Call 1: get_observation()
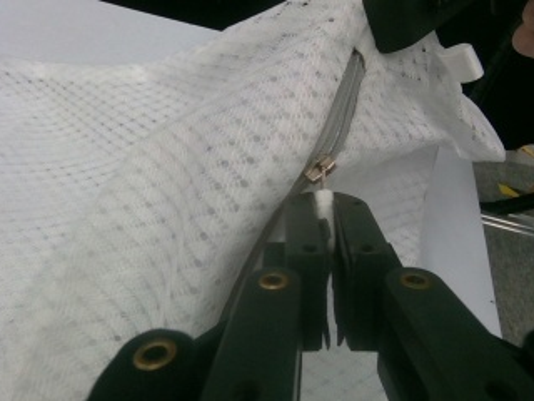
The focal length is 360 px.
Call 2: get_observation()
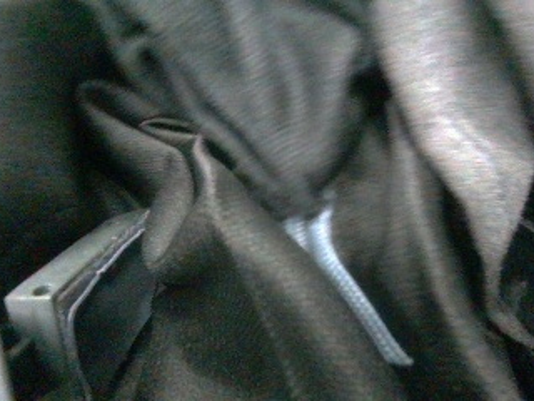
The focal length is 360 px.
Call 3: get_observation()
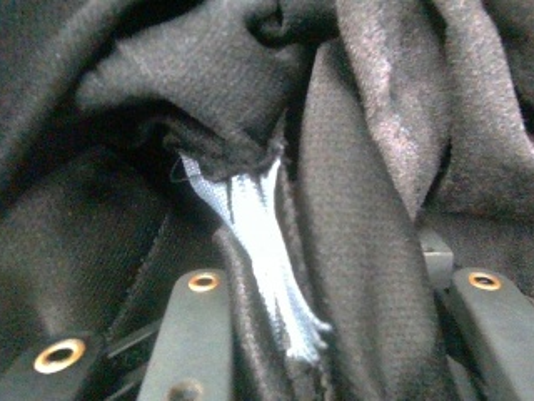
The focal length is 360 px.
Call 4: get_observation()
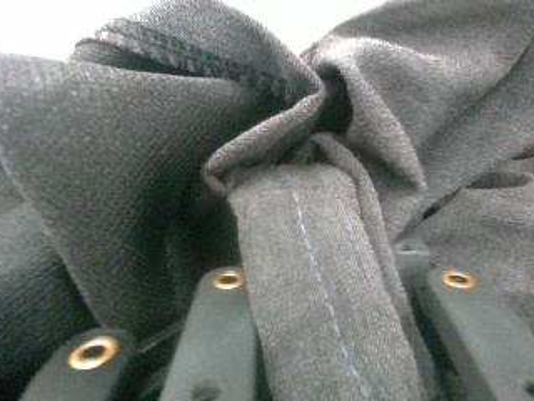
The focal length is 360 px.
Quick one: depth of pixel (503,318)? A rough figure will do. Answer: 0.06 m
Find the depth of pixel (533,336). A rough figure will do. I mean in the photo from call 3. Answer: 0.06 m
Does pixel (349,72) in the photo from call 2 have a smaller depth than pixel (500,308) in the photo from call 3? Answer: No
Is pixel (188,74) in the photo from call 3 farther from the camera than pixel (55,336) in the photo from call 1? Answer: No
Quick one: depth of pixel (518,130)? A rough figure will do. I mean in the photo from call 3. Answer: 0.08 m
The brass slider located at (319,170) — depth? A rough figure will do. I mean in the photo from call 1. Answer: 0.12 m
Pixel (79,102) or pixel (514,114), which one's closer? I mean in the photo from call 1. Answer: Pixel (79,102)
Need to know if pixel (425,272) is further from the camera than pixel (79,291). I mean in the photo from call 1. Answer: No
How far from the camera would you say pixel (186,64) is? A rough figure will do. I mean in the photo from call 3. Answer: 0.08 m
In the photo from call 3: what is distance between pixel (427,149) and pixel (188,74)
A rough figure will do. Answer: 0.06 m
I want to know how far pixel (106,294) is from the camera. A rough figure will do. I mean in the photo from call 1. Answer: 0.15 m
